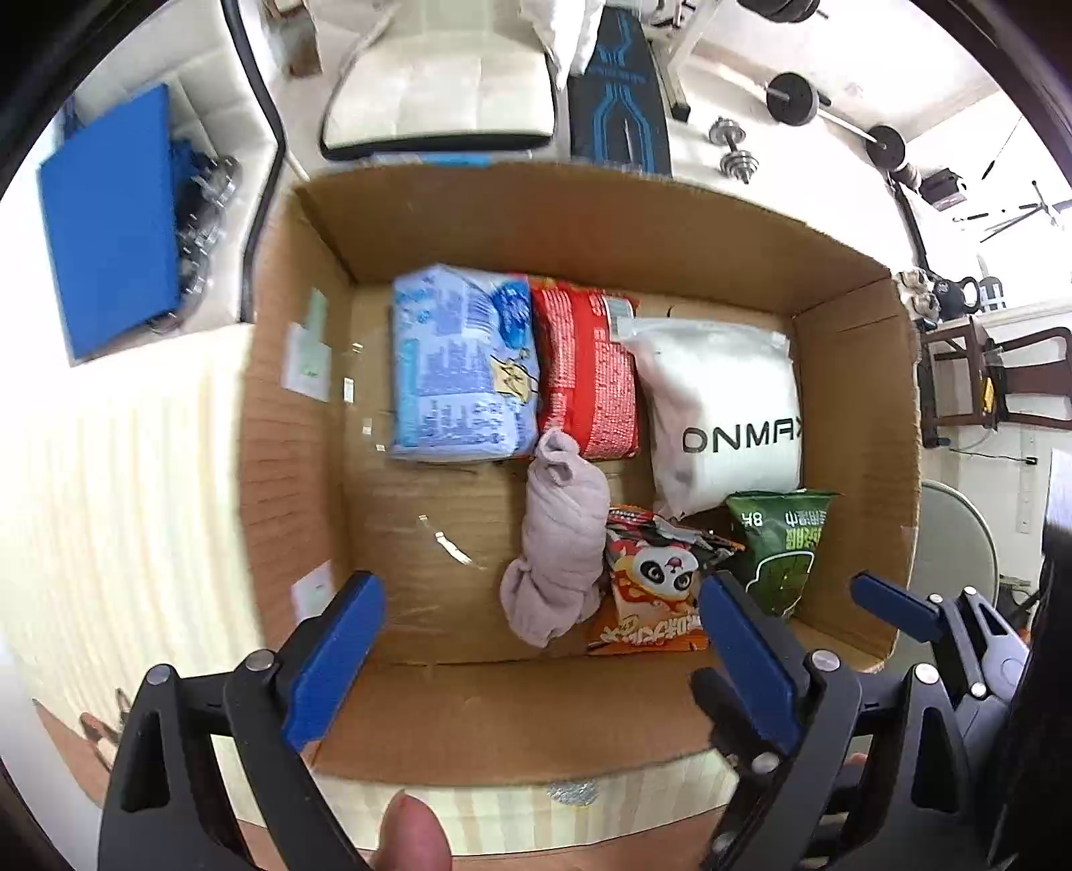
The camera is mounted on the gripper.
**Question:** To close the gap between the blue pack at <461, 365> and the white ONMAX pouch by moving only the white ONMAX pouch, which way should the arm slide it in the image, left or right?
**Answer:** Left.

**Question:** Moving the white ONMAX pouch away from the photo's centre by pushing: which side is the pusher on, right or left?
**Answer:** Left.

